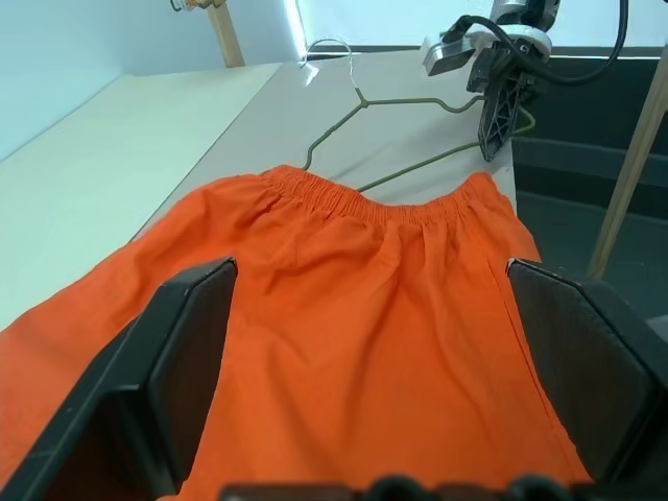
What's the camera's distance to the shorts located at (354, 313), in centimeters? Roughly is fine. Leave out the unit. 32
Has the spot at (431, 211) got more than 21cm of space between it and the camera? Yes
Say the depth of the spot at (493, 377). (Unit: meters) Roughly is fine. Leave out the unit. 0.27
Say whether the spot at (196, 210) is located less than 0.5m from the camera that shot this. Yes
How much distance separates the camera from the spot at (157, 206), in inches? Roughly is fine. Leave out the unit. 20
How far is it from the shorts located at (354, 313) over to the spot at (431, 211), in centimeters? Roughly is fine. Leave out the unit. 13
